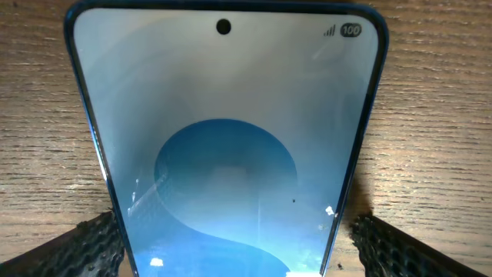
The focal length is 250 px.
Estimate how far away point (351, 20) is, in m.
0.056
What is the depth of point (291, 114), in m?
0.067
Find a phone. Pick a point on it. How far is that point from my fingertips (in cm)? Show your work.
Where the fingertips would meet: at (243, 227), depth ≈ 9.5 cm
Phone: at (227, 85), depth ≈ 6.3 cm
Ahead = object depth − fingertip depth = 6.3 − 9.5 = -3.2 cm
Right of the fingertips ≈ -0.4 cm
Down from the fingertips ≈ -4.7 cm
Total distance = √(ahead² + right² + down²) = √((-3.2)² + (-0.4)² + (-4.7)²) = 5.7 cm
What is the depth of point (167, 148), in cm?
7.2
